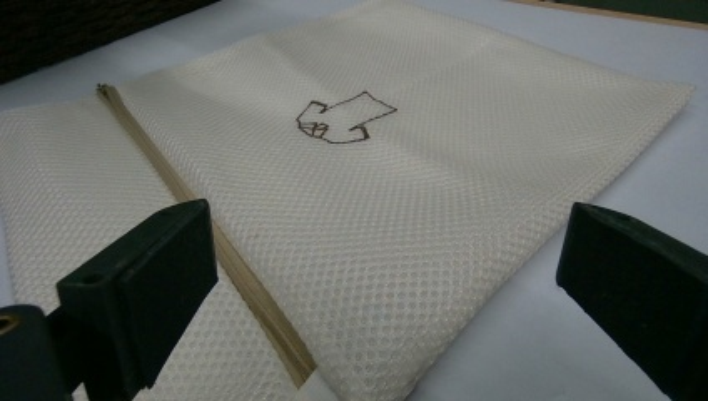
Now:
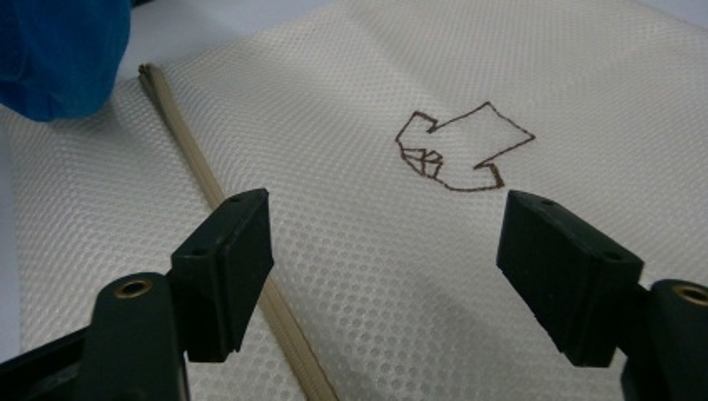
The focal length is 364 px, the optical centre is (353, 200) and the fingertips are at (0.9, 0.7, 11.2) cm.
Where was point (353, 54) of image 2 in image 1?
[268, 69]
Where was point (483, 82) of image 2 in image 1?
[364, 80]
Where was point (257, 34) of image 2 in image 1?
[195, 60]
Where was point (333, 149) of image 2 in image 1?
[250, 129]
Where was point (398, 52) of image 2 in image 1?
[301, 65]
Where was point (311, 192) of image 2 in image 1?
[234, 156]
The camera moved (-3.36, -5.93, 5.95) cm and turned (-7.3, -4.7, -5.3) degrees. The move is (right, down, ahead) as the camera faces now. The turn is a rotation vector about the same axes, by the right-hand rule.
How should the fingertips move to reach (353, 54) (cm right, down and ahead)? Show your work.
Same point in image 1: (268, 69)
Lens distortion: small
With the camera's turn undone = (268, 69) rotated by (7.3, 4.7, 5.3) degrees = (310, 10)
Disparity in y = 10 − 54 = -44 px
Pixels from centre = 10 − 200 = -190 px
Depth = (focal length × move down − pixels from centre × move ahead) ÷ disparity = (364 × (-5.93) − (-190) × 5.95) ÷ (-44) = (-2158.52 − (-1130.5)) ÷ (-44) = -1028.02 ÷ (-44) = 23.4 cm
Right of the camera = (x − centre x) × depth ÷ focal length = (353 − 353) × 23.4 ÷ 364 = 0.0 cm
Down from the camera = (y − centre y) × depth ÷ focal length = (54 − 200) × 23.4 ÷ 364 = -9.4 cm
From the fingertips = (right, down, depth) − fingertips = (0.0, -9.4, 23.4) − (0.9, 0.7, 11.2) = (-0.9, -10.1, 12.2) cm
Is that point where the fingertips would close? no
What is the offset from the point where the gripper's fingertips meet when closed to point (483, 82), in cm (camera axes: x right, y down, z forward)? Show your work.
Same point in image 1: (364, 80)
Lens distortion: small
With the camera's turn undone = (364, 80) rotated by (7.3, 4.7, 5.3) degrees = (409, 28)
Disparity in x = 409 − 483 = -74 px
Pixels from centre = 409 − 353 = 56 px
Depth = (focal length × move right − pixels from centre × move ahead) ÷ disparity = (364 × (-3.36) − 56 × 5.95) ÷ (-74) = (-1223.04 − 333.2) ÷ (-74) = -1556.24 ÷ (-74) = 21.0 cm
Right of the camera = (x − centre x) × depth ÷ focal length = (483 − 353) × 21.0 ÷ 364 = 7.5 cm
Down from the camera = (y − centre y) × depth ÷ focal length = (82 − 200) × 21.0 ÷ 364 = -6.8 cm
From the fingertips = (right, down, depth) − fingertips = (7.5, -6.8, 21.0) − (0.9, 0.7, 11.2) = (6.6, -7.5, 9.8) cm
Is that point where the fingertips would close? no
